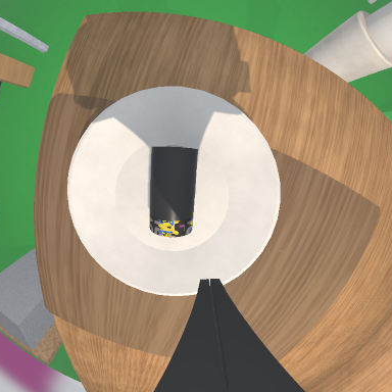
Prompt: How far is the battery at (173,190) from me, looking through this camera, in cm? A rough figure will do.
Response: around 12 centimetres

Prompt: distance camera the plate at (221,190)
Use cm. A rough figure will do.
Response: around 15 centimetres

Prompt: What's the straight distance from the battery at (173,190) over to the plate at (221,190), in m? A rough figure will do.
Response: around 0.05 metres

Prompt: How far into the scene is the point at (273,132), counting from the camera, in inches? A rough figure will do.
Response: around 6 inches

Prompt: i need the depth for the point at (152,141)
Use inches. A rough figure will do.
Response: around 6 inches

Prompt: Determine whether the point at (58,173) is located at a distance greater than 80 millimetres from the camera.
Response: yep

